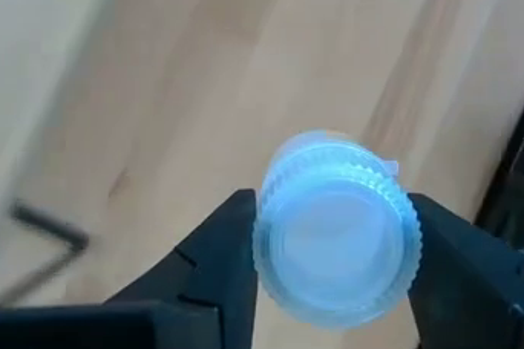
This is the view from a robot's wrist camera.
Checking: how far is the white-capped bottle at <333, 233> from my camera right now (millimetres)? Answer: Approx. 88 millimetres.
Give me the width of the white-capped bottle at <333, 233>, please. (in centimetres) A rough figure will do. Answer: Approx. 3 centimetres.
